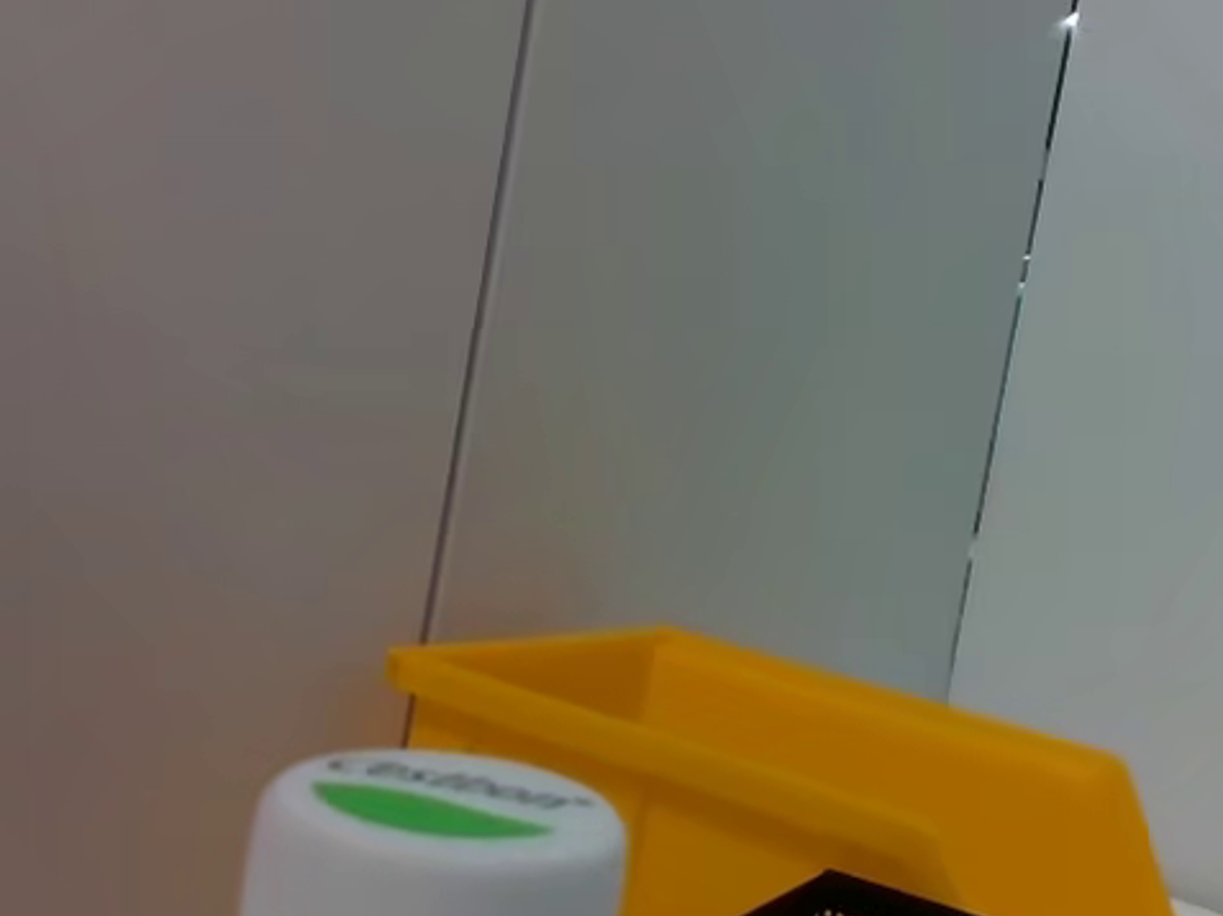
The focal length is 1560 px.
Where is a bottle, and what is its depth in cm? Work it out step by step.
Pixel: (429, 901)
Edge pixels: (242, 908), (616, 908)
Size in pixels = 616 - 242 = 374 px
Physical size ≈ 3.1 cm
Distance from the camera = focal length * physical size / size in pixels = 1560 * 3.1 / 374 = 12.9 cm
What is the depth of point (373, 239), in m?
0.467
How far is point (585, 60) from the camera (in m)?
0.531
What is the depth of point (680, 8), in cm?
56.9
